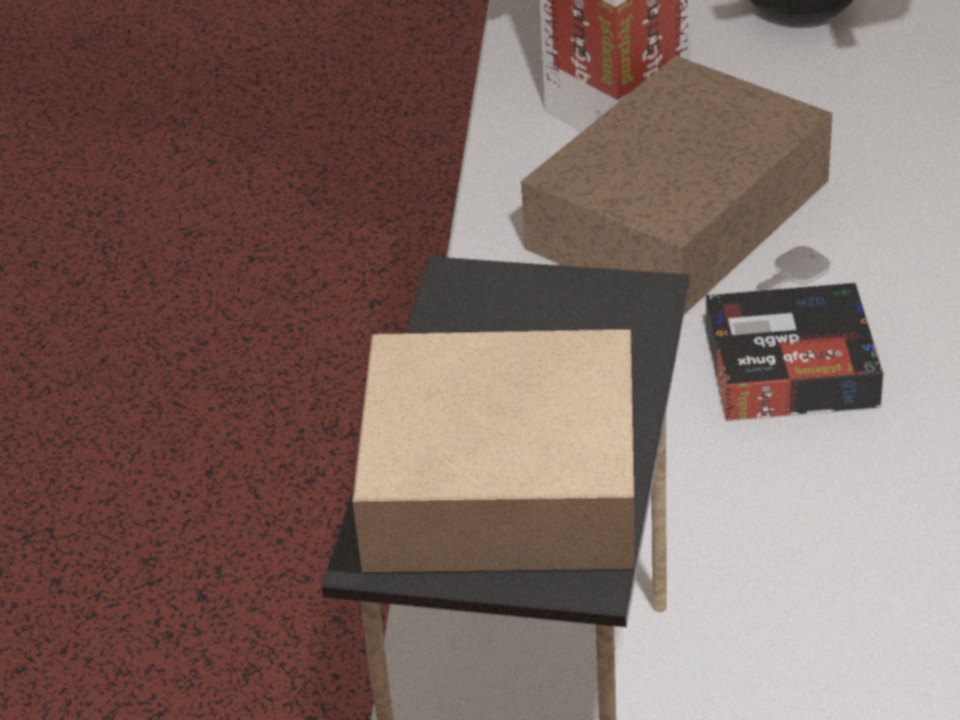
<question>At what distance from the camera does the box at 793,351 appear? Roughly is fine.</question>
<answer>around 1.2 metres</answer>
<question>Depth estimate for the key at 797,268, please. Roughly is fine.</question>
<answer>around 1.3 metres</answer>
<question>Is it the case that the spot at pixel 719,247 is closer to the camera than the spot at pixel 366,149?</question>
<answer>yep</answer>
